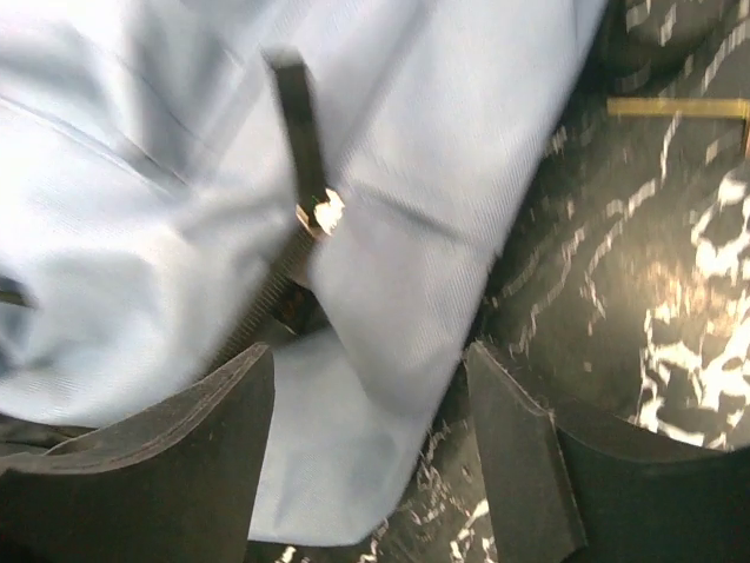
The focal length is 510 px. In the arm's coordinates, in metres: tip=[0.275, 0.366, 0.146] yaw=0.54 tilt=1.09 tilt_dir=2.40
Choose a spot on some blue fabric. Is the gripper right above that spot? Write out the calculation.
Blue fabric: pixel (115, 147)
Where the gripper would land: (432, 348)
Error right in the image ≈ -0.096 m
Error up in the image ≈ 0.076 m
Image right, in the arm's axes = (cos(yaw), sin(yaw)) = (cos(0.54), sin(0.54)) = (0.858, 0.514)
Image up, in the arm's axes = (-sin(yaw), cos(yaw)) = (-0.514, 0.858)
Move = error right · image right + error up · image up = -0.096 · (0.858, 0.514) + 0.076 · (-0.514, 0.858) = (-0.121, 0.016) m
Goal = tip + move = (0.275, 0.366) + (-0.121, 0.016) = (0.154, 0.382) m
Length of the move = √((-0.121)² + 0.016²) = 0.122 m
Lined up (within 0.02 m)? 0.122 ≥ 0.02, so no
